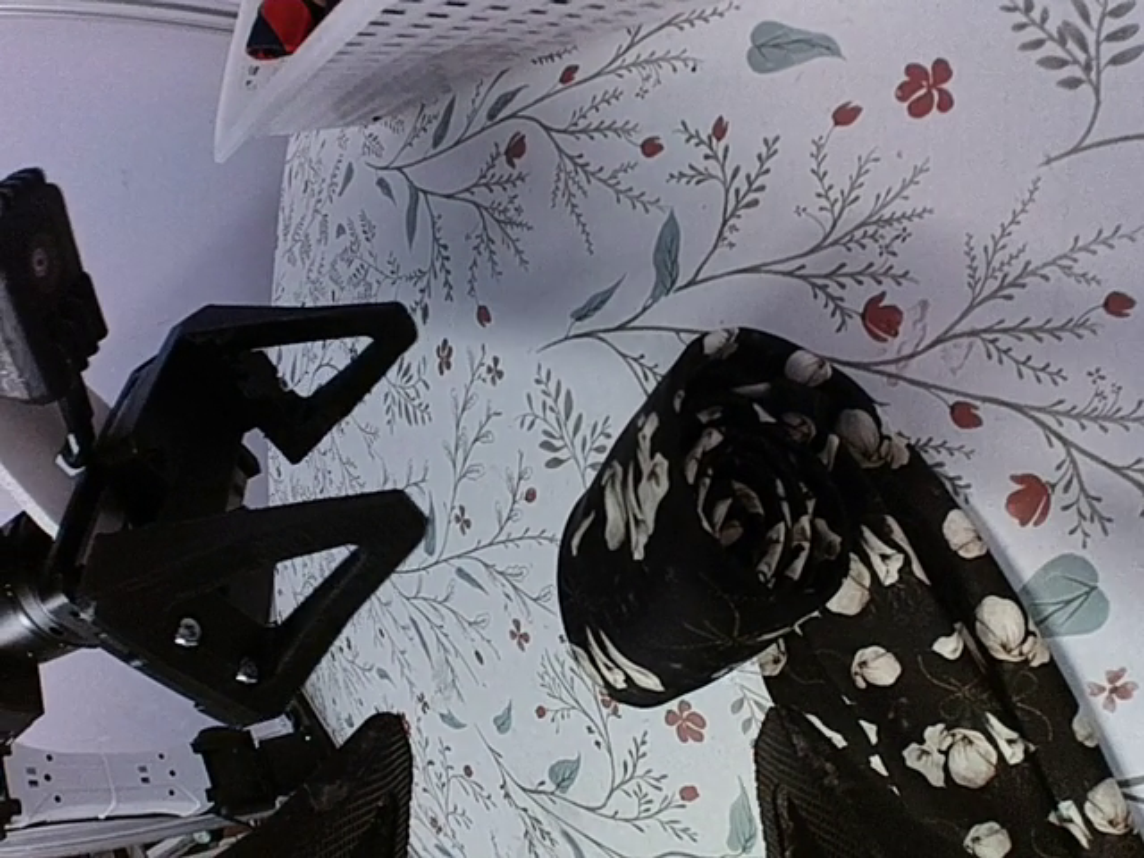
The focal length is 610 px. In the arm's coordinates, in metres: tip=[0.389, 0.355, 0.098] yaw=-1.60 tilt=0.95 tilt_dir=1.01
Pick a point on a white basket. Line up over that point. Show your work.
White basket: at (383, 54)
Going straight down, the gripper lands at: (703, 681)
Offset right in the picture ≈ -0.106 m
Offset up in the picture ≈ 0.180 m
Picture right, in the arm's axes = (cos(yaw), sin(yaw)) = (cos(-1.60), sin(-1.60)) = (-0.029, -1.000)
Picture up, in the arm's axes = (-sin(yaw), cos(yaw)) = (1.000, -0.029)
Move = offset right × picture right + offset up × picture up = -0.106 × (-0.029, -1.000) + 0.180 × (1.000, -0.029) = (0.183, 0.101) m
Goal = tip + move = (0.389, 0.355) + (0.183, 0.101) = (0.572, 0.456) m
Length of the move = √(0.183² + 0.101²) = 0.209 m
Already lined up (within 0.02 m)? 0.209 ≥ 0.02, so no
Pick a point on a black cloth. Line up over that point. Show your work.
Black cloth: at (757, 522)
Going straight down, the gripper lands at: (703, 681)
Offset right in the picture ≈ -0.006 m, after correcting for the viewing angle (in raw pixels, the point is right of the landing spot)
Offset up in the picture ≈ 0.029 m
Picture right, in the arm's axes = (cos(yaw), sin(yaw)) = (cos(-1.60), sin(-1.60)) = (-0.029, -1.000)
Picture up, in the arm's axes = (-sin(yaw), cos(yaw)) = (1.000, -0.029)
Move = offset right × picture right + offset up × picture up = -0.006 × (-0.029, -1.000) + 0.029 × (1.000, -0.029) = (0.029, 0.005) m
Goal = tip + move = (0.389, 0.355) + (0.029, 0.005) = (0.418, 0.360) m
Length of the move = √(0.029² + 0.005²) = 0.029 m
Already lined up (within 0.02 m)? 0.029 ≥ 0.02, so no
